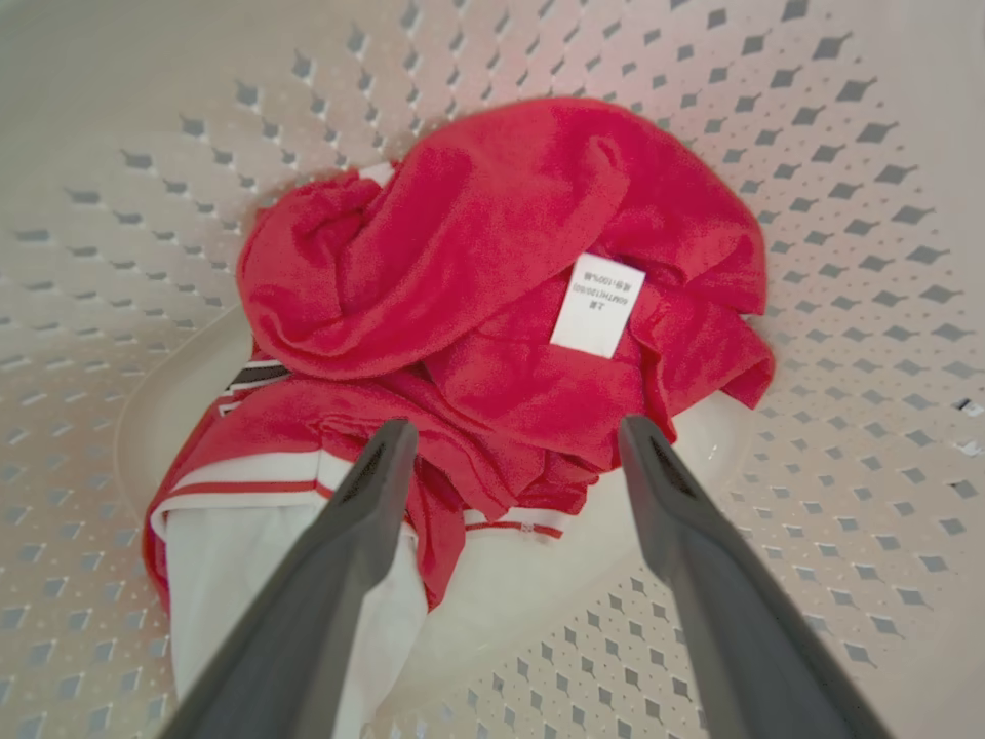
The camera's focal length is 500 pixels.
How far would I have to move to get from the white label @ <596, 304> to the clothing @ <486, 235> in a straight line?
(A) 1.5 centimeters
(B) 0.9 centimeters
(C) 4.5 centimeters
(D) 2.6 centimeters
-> C
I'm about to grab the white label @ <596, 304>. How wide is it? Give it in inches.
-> 1.0 inches.
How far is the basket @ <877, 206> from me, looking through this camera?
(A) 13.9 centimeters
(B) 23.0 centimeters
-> A
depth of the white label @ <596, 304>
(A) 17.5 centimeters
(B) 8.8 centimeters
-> A
